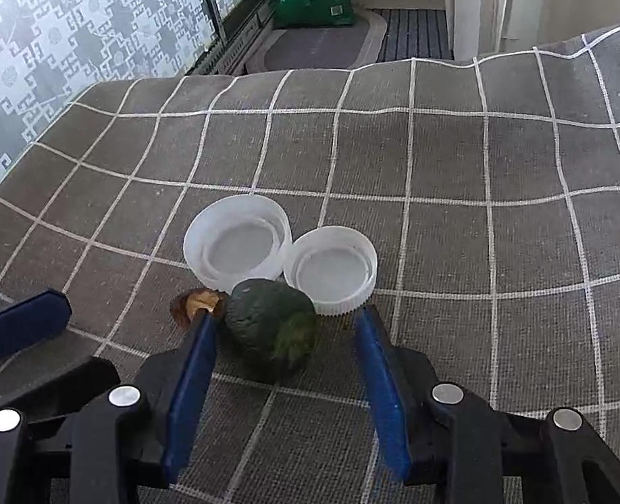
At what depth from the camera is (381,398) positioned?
0.290ft

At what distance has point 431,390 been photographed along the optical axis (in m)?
0.08

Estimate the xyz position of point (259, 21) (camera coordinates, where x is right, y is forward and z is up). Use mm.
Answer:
(-153, 1158, 722)

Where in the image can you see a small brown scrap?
(196, 304)

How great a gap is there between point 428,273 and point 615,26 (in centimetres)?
13.9

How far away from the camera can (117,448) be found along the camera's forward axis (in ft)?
0.21

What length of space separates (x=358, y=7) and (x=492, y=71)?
1317 millimetres

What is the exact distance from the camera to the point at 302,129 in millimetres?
178

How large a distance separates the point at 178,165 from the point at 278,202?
0.188ft

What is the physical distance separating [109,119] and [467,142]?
0.618ft

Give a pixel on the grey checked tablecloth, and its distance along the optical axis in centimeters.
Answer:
[523, 226], 13.7 centimeters

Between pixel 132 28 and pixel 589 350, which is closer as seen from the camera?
pixel 589 350

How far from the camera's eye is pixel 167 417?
0.246 ft

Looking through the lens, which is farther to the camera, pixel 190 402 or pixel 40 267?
pixel 40 267

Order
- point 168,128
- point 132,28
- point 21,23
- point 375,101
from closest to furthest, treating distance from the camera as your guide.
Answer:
point 375,101, point 168,128, point 21,23, point 132,28

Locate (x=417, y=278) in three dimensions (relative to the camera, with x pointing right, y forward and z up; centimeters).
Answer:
(3.7, 13.9, -0.9)

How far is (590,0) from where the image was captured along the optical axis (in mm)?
314

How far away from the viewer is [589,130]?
0.15m

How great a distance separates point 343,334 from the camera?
0.13 metres

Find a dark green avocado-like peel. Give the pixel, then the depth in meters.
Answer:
[273, 328], 0.113 meters
